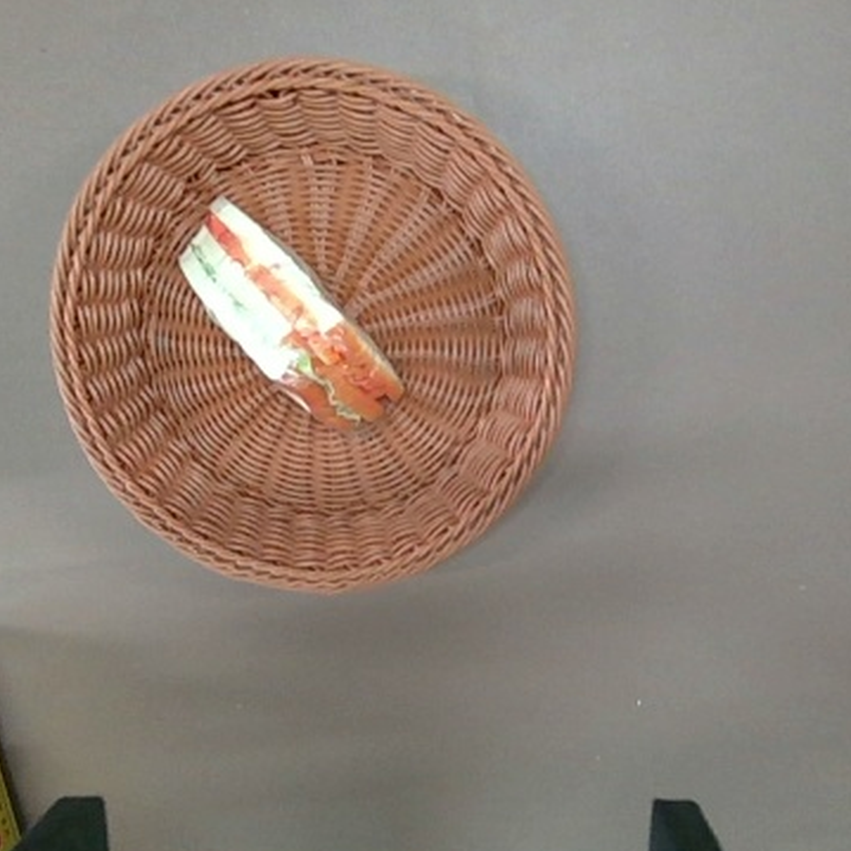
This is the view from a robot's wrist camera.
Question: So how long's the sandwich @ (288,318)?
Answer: about 14.7 centimeters

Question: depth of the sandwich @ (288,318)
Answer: about 50.1 centimeters

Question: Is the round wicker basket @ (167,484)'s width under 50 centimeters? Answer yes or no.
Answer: yes

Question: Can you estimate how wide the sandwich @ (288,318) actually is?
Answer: about 5.5 centimeters

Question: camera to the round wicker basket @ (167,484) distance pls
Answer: about 55.2 centimeters

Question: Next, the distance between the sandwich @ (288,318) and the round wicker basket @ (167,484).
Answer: about 13.1 centimeters

